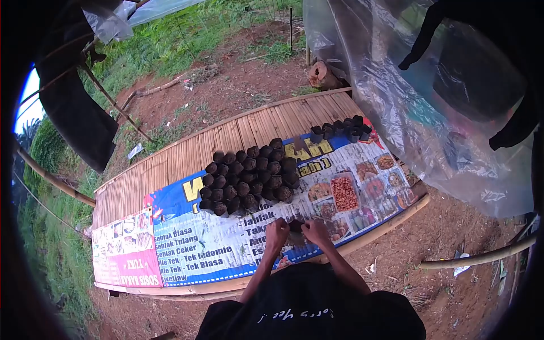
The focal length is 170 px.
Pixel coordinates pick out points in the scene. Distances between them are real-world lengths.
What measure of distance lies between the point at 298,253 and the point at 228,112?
7.474 feet

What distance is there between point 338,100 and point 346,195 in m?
0.63

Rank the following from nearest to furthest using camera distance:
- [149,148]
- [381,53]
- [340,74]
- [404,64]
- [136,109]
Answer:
[404,64] → [381,53] → [340,74] → [149,148] → [136,109]

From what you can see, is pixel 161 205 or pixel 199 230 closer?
pixel 199 230

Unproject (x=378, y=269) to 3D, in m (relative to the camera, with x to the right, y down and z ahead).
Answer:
(0.892, 0.880, 1.181)

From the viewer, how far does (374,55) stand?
75.9cm

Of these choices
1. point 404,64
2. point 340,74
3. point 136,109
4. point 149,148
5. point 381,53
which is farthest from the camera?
point 136,109

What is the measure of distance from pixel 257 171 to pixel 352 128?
0.51 meters

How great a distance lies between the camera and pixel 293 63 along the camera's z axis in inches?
114.66

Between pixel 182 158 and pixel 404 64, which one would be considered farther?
pixel 182 158

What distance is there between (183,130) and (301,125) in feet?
7.33

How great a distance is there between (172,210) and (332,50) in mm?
1530

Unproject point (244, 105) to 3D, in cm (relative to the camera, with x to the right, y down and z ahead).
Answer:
(-49.5, -94.7, 236.0)

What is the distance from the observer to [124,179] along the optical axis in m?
0.94

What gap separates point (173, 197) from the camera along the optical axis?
2.670 ft

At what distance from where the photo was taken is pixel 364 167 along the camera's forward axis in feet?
2.55

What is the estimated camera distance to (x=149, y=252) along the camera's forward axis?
27.27 inches

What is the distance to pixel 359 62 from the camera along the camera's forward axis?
0.82 metres

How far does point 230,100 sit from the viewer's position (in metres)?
2.52

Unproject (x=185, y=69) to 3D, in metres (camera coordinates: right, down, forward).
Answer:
(-2.640, -2.902, 3.793)

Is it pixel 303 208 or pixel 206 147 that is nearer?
pixel 303 208

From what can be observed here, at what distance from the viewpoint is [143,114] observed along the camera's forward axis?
3.07 metres

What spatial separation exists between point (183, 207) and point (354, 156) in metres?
0.91
